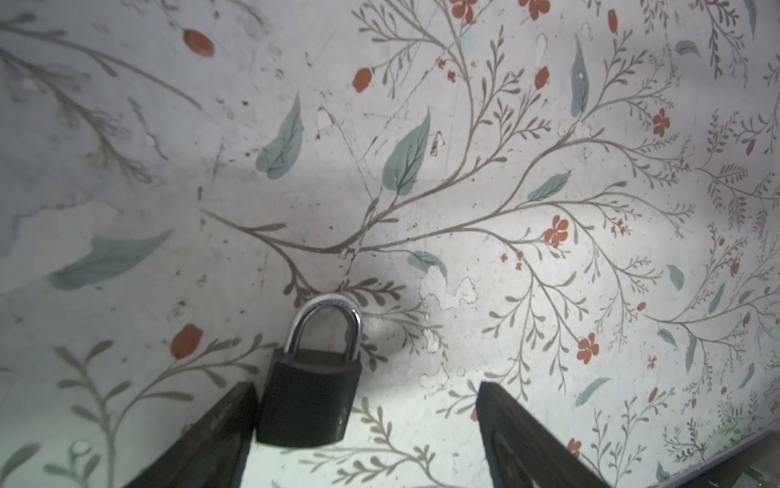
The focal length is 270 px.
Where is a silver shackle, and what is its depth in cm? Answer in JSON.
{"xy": [334, 300], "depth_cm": 10.1}
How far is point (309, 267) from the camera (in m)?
0.098
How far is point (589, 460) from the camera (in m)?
0.175
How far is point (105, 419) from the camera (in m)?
0.084
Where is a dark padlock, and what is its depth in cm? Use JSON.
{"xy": [313, 378], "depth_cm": 8.9}
